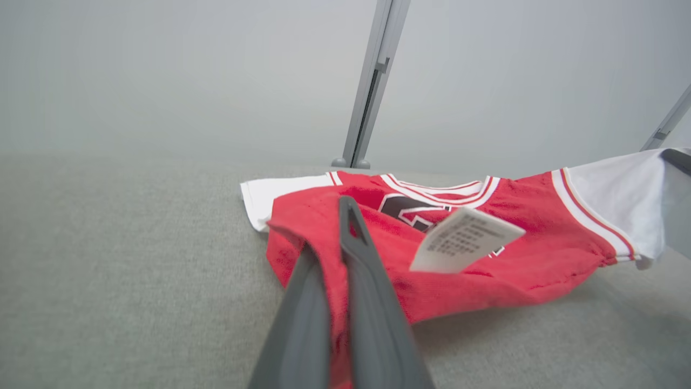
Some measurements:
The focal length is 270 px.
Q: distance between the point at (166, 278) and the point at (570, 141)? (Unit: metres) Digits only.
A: 1.087
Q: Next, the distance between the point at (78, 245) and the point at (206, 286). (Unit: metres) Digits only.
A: 0.109
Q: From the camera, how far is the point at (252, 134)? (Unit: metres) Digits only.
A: 0.625
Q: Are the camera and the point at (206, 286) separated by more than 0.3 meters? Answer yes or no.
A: no
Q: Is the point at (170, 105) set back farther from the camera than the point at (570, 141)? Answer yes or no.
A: no
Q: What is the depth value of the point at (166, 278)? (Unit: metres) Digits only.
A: 0.183
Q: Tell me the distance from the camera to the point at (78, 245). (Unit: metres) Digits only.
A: 0.192
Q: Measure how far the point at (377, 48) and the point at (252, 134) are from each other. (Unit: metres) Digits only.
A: 0.347
